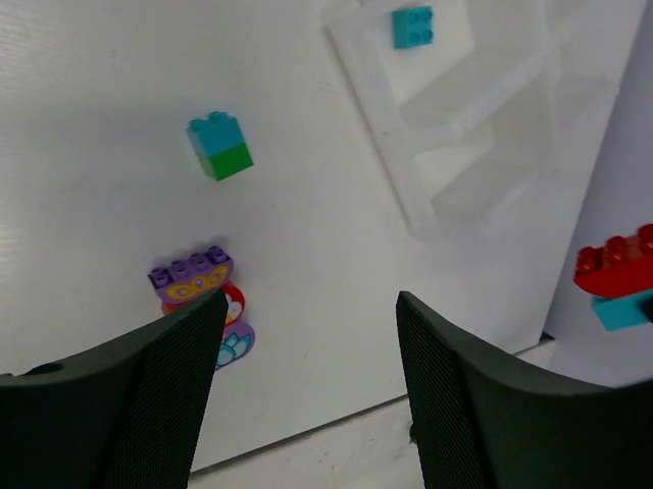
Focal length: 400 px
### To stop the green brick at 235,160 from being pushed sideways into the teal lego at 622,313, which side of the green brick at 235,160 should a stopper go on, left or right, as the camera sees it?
right

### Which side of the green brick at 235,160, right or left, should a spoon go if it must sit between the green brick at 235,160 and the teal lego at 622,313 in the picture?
right

